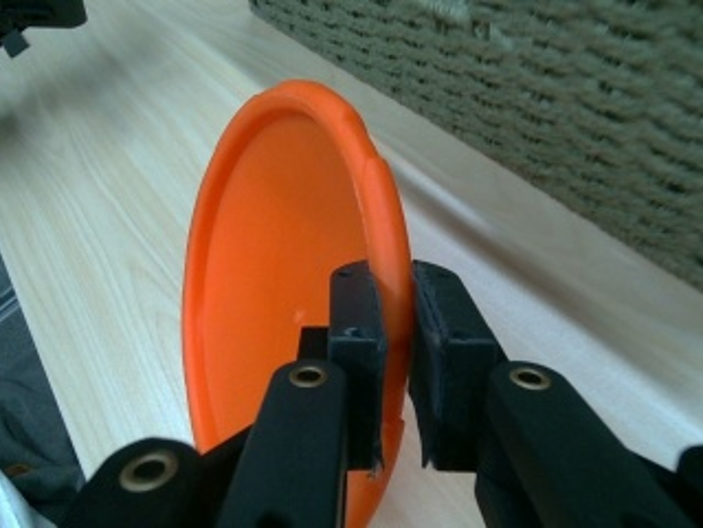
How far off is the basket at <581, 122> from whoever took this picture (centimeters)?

I'd say 17.5 cm.

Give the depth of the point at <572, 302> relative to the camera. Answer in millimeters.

About 199 mm.

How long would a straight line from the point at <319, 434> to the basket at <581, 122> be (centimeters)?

Roughly 16.4 cm in a straight line.

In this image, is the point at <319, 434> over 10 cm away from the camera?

No

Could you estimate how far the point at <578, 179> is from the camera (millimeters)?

It's roughly 197 mm from the lens.

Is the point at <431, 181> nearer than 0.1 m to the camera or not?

No

